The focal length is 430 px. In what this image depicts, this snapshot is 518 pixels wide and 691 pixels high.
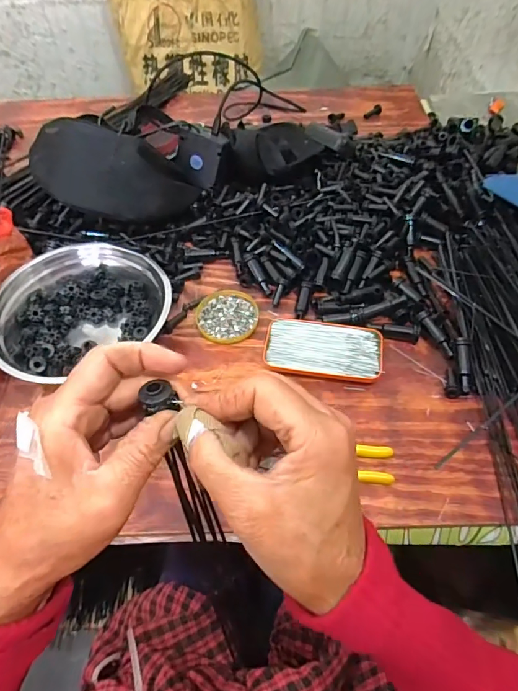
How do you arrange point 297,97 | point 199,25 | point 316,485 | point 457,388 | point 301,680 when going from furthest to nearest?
1. point 199,25
2. point 297,97
3. point 457,388
4. point 301,680
5. point 316,485

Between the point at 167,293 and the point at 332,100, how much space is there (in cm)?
65.9

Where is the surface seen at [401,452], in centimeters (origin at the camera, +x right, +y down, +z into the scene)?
(15.8, 11.8, 47.9)

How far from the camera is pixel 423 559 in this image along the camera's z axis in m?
1.126

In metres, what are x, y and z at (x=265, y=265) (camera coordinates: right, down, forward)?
(0.009, -0.115, 0.628)

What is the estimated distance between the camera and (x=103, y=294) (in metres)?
0.590

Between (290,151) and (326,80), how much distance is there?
34.89 inches

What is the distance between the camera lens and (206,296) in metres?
0.608

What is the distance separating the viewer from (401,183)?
0.669 metres

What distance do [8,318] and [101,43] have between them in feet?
5.102

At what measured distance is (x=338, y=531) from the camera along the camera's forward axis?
0.201 m

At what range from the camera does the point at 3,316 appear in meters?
0.555

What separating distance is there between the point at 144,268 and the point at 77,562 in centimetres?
42.6

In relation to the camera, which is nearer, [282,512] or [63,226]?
[282,512]

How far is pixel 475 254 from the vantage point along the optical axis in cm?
60.6

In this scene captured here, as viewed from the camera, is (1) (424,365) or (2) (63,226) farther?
(2) (63,226)

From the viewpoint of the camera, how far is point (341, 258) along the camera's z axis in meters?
0.602

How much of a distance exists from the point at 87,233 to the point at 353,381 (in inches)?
18.34

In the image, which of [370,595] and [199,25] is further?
[199,25]

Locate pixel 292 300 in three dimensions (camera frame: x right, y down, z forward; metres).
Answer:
(0.048, -0.064, 0.616)

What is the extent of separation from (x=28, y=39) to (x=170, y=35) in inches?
23.66

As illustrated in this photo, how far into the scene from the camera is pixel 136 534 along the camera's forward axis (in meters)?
0.445

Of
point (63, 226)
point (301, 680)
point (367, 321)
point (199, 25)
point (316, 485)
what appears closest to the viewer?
point (316, 485)
